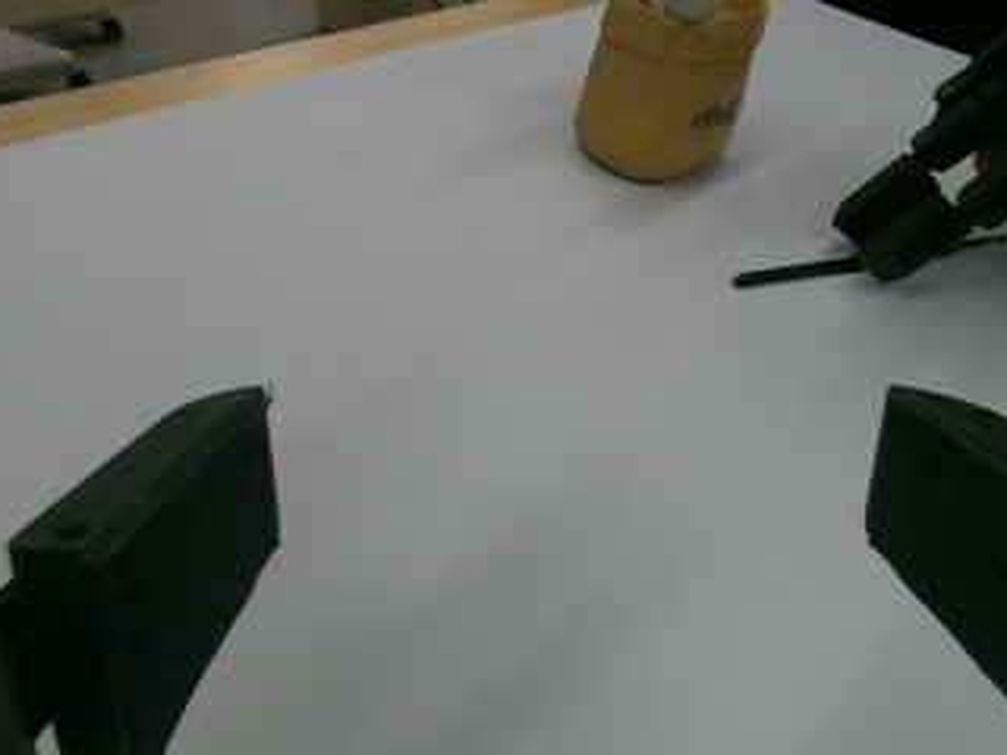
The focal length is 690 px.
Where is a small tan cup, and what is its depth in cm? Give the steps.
Position in the image: (668, 70)
Edge pixels: (594, 60), (740, 101)
Span in the image = sqrt((740 - 594)^2 + (101 - 60)^2) = 152 px
True span ≈ 7.2 cm
Depth = focal length * true span / span in the image = 690 * 7.2 / 152 = 32.7 cm
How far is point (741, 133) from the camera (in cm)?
38.7
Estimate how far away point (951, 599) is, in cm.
8.2
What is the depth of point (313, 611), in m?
0.181
